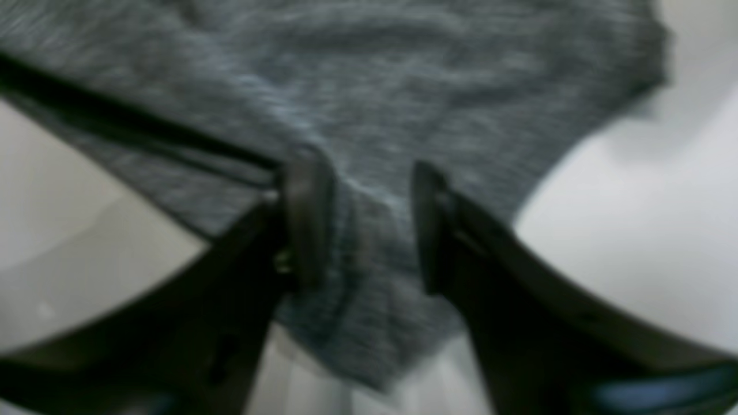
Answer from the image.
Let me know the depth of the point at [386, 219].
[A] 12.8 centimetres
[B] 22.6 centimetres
[A] 12.8 centimetres

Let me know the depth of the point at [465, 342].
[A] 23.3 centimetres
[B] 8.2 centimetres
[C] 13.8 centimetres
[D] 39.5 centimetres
[C] 13.8 centimetres

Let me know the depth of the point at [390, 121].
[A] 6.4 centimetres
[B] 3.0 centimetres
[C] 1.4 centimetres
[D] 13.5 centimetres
[D] 13.5 centimetres

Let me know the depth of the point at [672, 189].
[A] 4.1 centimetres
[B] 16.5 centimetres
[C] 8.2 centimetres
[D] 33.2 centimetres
[B] 16.5 centimetres

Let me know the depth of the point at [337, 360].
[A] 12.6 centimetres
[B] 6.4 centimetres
[A] 12.6 centimetres

